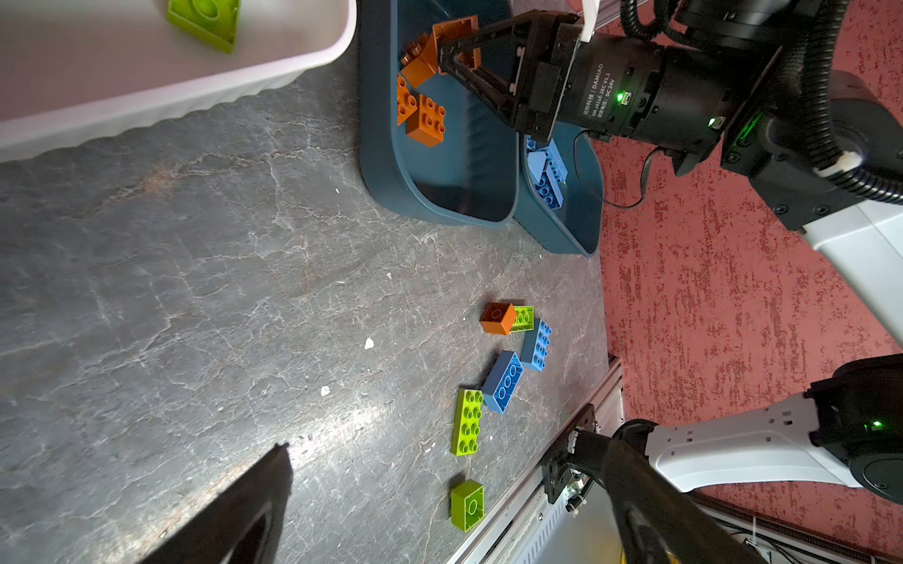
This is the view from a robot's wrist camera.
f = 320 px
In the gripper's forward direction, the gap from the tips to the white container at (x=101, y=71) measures 0.130 m.
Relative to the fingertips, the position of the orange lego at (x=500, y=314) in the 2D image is higher.
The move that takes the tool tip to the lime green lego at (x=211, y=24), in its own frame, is 0.136 m left, 0.130 m up and 0.169 m forward.
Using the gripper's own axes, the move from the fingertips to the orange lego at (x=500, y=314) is 0.067 m right, 0.118 m down and 0.263 m forward.
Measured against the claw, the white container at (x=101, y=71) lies left.
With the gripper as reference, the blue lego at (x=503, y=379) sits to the right.
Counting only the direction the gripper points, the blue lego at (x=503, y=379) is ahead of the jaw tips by 0.230 m.
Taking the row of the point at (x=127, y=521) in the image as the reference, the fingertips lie above it.
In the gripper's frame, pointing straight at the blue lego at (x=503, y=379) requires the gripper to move down.
